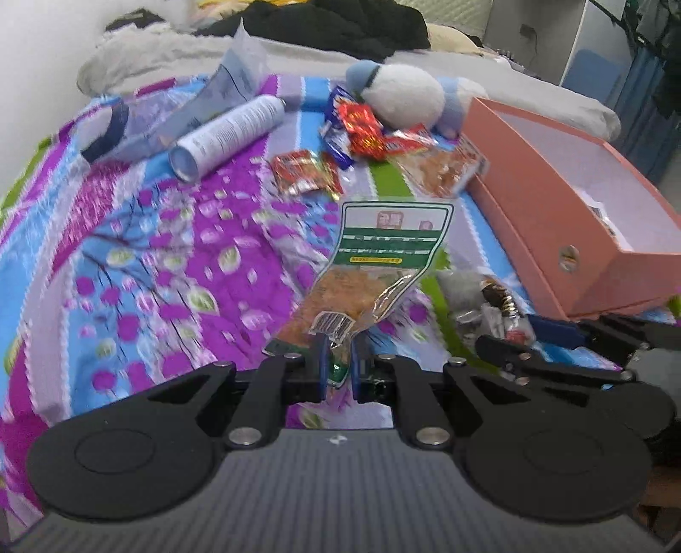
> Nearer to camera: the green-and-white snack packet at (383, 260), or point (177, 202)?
Going with the green-and-white snack packet at (383, 260).
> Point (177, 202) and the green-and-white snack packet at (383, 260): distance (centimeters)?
It's about 25.7 centimeters.
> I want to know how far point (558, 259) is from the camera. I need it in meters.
Somewhere near 0.253 meters.
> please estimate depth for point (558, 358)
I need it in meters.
0.242 meters from the camera.
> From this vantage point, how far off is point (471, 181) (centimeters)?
Roughly 39.7 centimeters.
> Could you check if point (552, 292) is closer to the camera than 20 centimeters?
No.
